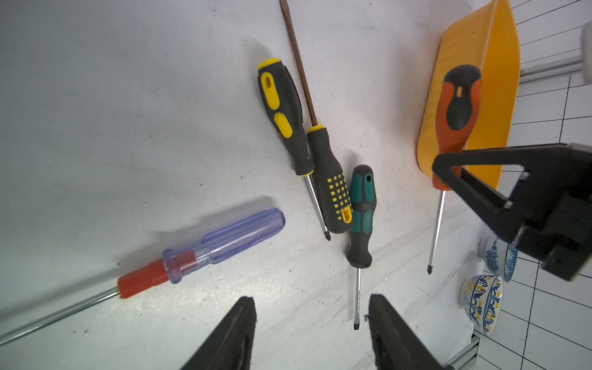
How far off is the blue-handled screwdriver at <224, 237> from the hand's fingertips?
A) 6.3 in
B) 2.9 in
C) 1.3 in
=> B)
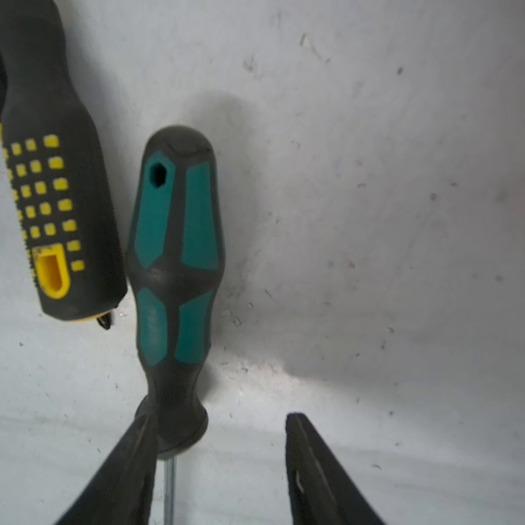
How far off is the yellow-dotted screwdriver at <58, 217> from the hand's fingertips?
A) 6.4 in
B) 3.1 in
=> B)
